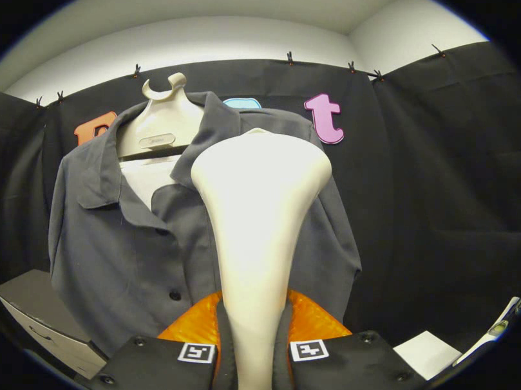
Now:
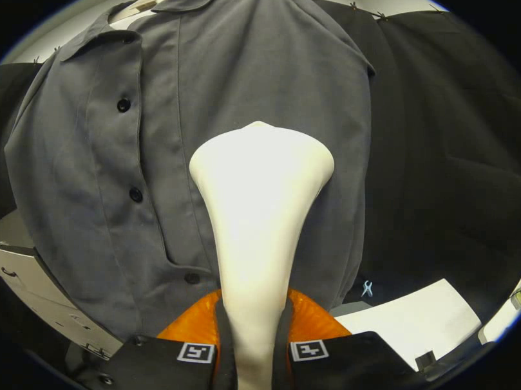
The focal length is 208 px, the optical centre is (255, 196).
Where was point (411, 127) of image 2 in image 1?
[403, 203]
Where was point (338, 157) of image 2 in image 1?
hidden
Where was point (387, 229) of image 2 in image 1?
[379, 297]
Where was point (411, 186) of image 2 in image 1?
[401, 259]
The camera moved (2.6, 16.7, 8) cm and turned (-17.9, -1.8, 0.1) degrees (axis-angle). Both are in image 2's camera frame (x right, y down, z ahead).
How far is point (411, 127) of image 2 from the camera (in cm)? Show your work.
Same point in image 1: (403, 203)
Lens distortion: too large to triangulate
Depth ≈ 77.1 cm
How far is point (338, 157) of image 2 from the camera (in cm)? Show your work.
Same point in image 1: hidden, so can't triangulate
Depth ≈ 17.8 cm
